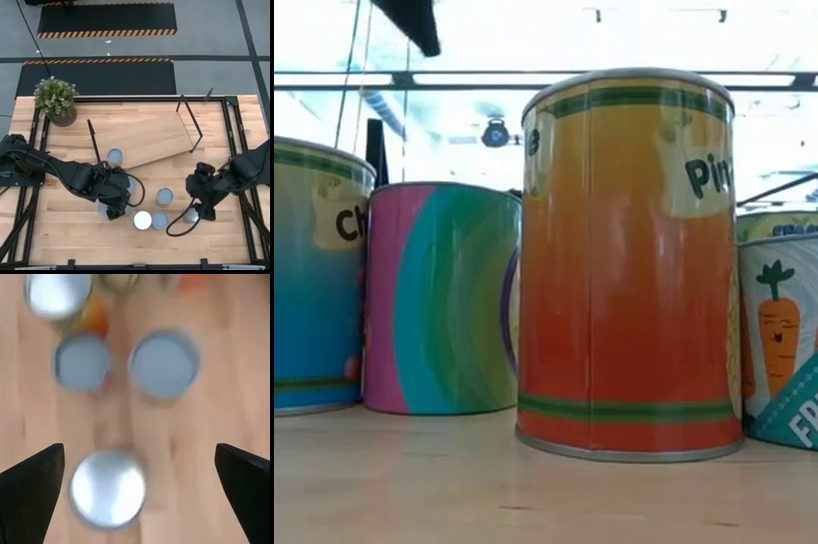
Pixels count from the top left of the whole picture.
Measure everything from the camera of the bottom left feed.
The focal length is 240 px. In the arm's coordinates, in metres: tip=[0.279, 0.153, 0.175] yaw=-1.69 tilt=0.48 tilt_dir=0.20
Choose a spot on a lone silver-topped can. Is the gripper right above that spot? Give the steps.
Lone silver-topped can: at (106, 488)
Going straight down, the gripper lands at: (153, 439)
Gap right in the picture ≈ -0.036 m
Gap up in the picture ≈ -0.038 m
Picture right, in the arm's axes = (cos(yaw), sin(yaw)) = (cos(-1.69), sin(-1.69)) = (-0.119, -0.993)
Picture up, in the arm's axes = (-sin(yaw), cos(yaw)) = (0.993, -0.119)
Move = gap right × picture right + gap up × picture up = -0.036 × (-0.119, -0.993) + (-0.038) × (0.993, -0.119) = (-0.033, 0.040) m
New position = tip + move = (0.279, 0.153) + (-0.033, 0.040) = (0.246, 0.193) m
Distance to move = √((-0.033)² + 0.040²) = 0.052 m
Lined up (within 0.02 m)? 0.052 ≥ 0.02, so no
